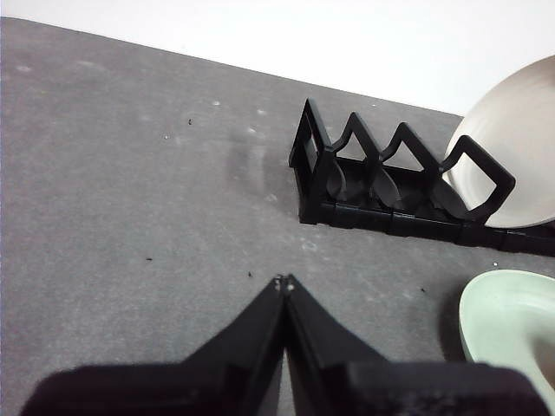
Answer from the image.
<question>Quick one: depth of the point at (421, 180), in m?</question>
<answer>0.467 meters</answer>
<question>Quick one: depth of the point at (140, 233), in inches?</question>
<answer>11.9 inches</answer>
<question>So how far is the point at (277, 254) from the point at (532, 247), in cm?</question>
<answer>28.0 centimeters</answer>
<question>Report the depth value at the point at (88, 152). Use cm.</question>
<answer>37.5 centimeters</answer>
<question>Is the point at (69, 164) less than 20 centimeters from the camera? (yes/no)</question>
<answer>no</answer>
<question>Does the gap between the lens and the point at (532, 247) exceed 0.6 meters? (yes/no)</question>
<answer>no</answer>
